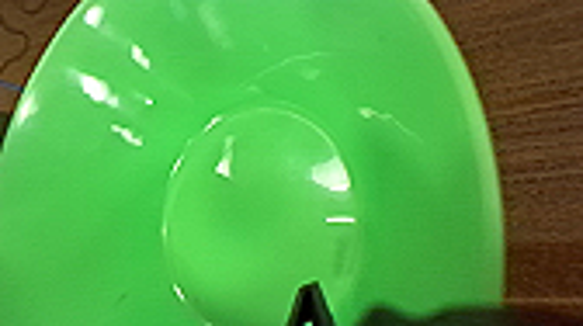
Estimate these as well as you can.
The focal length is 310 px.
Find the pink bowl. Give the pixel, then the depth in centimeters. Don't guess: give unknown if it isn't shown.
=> unknown
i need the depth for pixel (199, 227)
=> 19.8 centimeters
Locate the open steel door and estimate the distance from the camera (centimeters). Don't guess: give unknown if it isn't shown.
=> unknown
